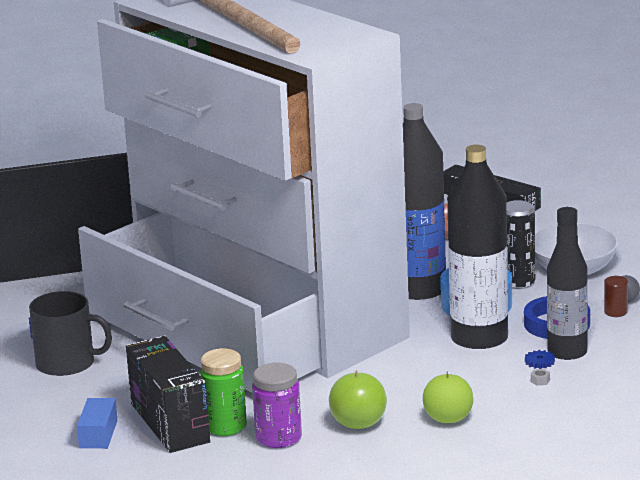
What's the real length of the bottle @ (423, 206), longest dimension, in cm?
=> 31
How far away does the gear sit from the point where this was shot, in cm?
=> 344
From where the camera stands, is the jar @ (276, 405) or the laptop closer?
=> jar
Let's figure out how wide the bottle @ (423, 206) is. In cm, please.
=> 6
